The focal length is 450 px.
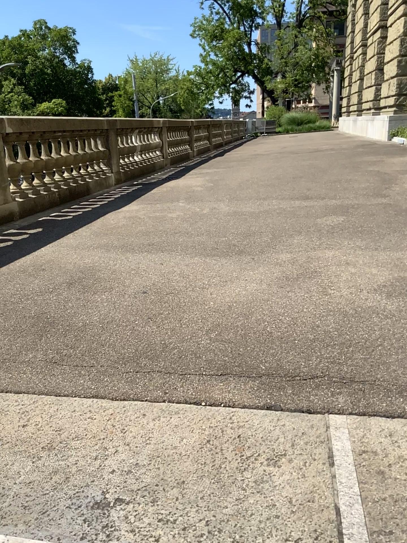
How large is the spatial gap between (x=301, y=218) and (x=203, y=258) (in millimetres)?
1460

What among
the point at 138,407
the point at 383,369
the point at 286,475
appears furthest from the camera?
the point at 383,369

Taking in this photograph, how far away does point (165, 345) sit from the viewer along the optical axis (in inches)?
78.1

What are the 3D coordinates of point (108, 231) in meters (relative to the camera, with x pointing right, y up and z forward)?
(-0.90, 0.33, 4.27)

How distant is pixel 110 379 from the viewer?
1723 millimetres

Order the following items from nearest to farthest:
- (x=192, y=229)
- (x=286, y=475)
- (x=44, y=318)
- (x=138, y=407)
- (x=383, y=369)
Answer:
(x=286, y=475) → (x=138, y=407) → (x=383, y=369) → (x=44, y=318) → (x=192, y=229)

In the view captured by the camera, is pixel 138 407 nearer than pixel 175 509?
No

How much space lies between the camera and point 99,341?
6.72 feet

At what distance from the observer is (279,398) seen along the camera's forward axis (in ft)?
5.03

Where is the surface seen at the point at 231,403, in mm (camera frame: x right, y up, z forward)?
(97, -469, 1538)

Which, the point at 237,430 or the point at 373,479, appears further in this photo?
the point at 237,430

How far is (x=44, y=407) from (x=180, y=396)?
1.55 feet

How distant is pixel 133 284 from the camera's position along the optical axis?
278 centimetres

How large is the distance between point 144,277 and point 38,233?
1.98 meters

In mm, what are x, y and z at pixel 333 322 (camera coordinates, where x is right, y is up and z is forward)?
(610, -266, 2113)

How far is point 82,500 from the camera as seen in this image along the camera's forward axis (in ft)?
3.84

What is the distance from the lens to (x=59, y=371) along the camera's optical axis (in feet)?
5.92

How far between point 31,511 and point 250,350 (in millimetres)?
1027

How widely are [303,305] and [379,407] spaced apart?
0.91 meters

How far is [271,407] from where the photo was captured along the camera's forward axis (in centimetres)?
150

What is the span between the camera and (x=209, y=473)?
48.7 inches

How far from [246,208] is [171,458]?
386 cm

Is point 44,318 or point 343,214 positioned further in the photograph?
point 343,214
